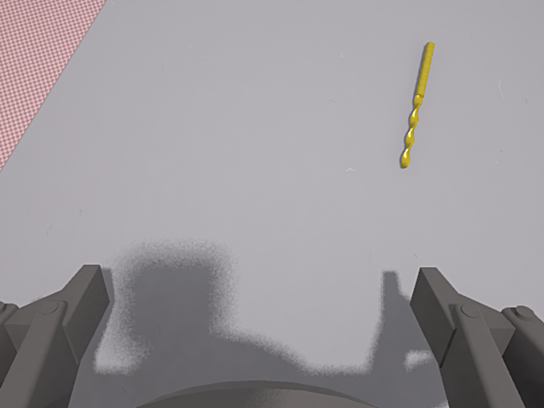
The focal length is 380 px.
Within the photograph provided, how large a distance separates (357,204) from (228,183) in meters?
0.06

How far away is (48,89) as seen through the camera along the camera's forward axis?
1.15m

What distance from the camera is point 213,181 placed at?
16.0 cm

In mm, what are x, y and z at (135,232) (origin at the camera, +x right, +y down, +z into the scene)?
(-55, 12, 152)

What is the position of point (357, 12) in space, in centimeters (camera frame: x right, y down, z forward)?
(4.0, -9.1, 18.4)

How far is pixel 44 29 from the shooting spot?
3.935ft

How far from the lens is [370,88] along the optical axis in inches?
6.90

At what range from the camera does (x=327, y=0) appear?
0.18m

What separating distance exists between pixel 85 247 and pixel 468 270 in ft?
0.51

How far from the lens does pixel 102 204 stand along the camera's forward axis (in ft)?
0.51

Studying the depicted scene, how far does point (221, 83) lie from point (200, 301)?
95mm

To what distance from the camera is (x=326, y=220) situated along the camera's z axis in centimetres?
16.0

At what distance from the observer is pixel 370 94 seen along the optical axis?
17.5cm

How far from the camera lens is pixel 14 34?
118.8cm

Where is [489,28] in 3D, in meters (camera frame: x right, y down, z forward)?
(0.104, -0.084, 0.188)
